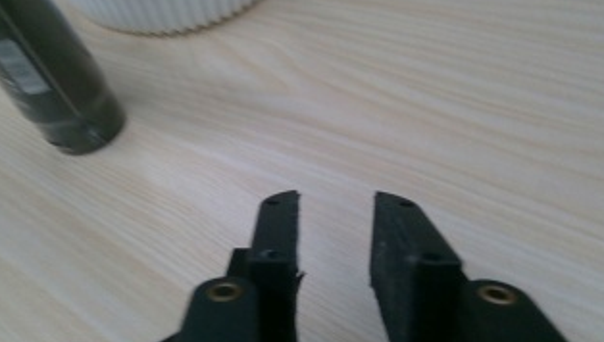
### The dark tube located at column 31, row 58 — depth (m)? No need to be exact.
I'd estimate 0.15 m.

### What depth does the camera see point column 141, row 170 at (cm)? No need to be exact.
Estimated at 18 cm.

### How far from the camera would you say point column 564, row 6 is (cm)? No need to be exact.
The depth is 23 cm.

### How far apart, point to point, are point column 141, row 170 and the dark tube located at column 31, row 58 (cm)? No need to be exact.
About 6 cm apart.

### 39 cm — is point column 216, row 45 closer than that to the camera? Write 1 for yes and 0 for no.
1

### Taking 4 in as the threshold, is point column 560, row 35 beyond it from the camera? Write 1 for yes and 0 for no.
1

